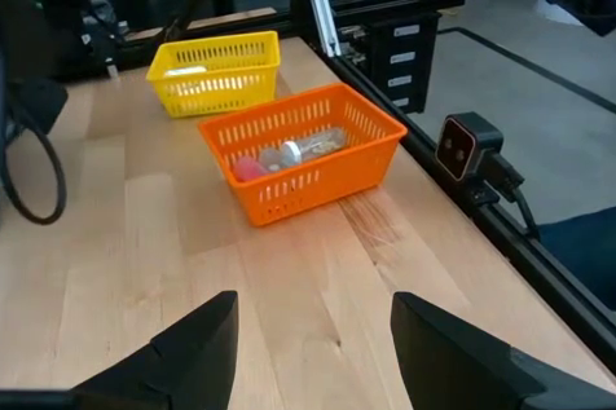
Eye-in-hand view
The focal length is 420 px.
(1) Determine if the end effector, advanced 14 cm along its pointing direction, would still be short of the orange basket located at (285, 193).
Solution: Yes
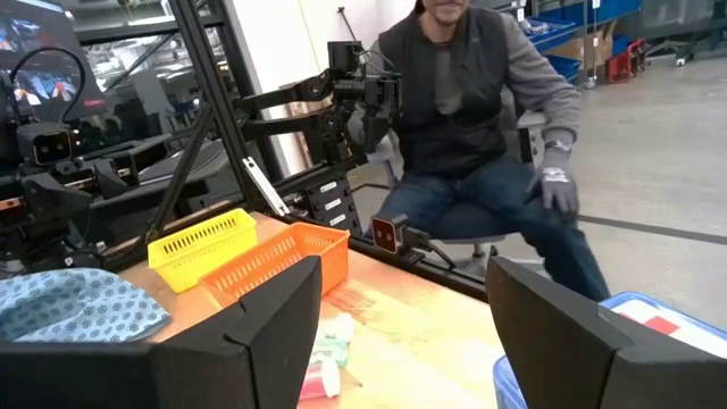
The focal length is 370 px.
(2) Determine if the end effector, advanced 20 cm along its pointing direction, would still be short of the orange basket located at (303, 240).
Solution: Yes
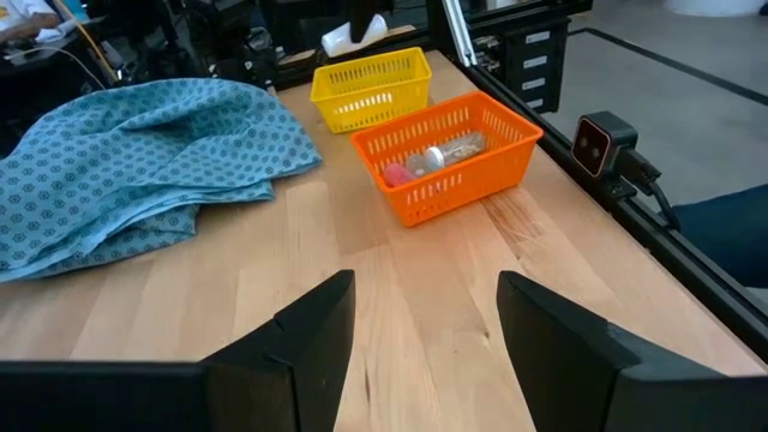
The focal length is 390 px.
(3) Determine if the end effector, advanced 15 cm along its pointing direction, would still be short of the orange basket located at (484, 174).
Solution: Yes
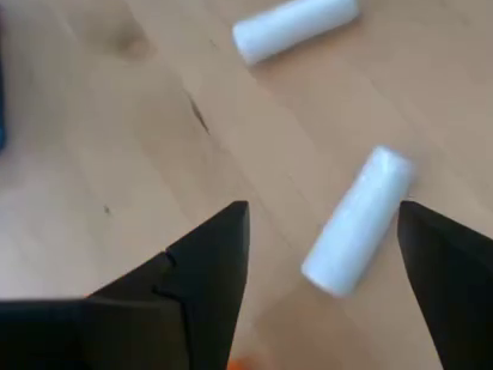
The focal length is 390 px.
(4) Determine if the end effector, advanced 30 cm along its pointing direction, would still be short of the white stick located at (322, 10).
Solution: No
